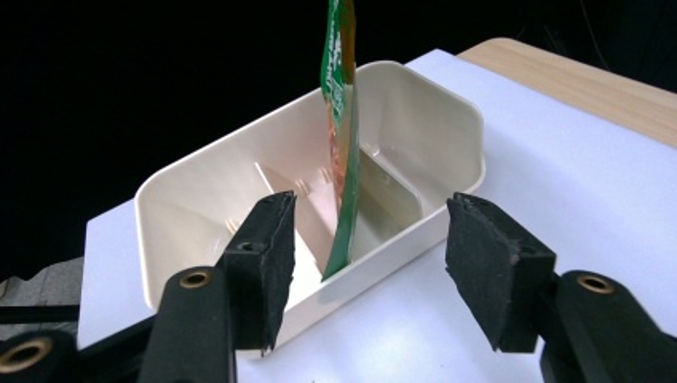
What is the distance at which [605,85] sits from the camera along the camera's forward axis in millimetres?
395

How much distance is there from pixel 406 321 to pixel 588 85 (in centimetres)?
36.4

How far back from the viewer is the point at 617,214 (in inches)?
9.79

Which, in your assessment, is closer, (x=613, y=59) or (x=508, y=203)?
(x=508, y=203)

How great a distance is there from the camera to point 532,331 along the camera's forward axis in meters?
0.074

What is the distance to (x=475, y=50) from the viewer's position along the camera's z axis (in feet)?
1.684

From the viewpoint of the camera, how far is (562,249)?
0.791 ft

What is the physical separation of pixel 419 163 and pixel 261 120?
0.490ft

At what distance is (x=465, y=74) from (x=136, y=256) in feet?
1.402

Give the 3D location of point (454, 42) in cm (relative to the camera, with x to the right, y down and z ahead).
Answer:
(43.2, -55.5, 128.6)

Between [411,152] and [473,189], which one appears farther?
[411,152]

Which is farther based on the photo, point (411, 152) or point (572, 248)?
point (411, 152)

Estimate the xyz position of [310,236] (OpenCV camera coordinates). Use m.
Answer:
(-0.022, 0.037, 0.279)

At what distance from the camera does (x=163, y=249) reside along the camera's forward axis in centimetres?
24.0

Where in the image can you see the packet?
[342,144]

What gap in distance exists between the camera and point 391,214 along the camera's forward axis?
287 mm

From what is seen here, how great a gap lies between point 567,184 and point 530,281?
0.835 feet

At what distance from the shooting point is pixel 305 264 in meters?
0.294
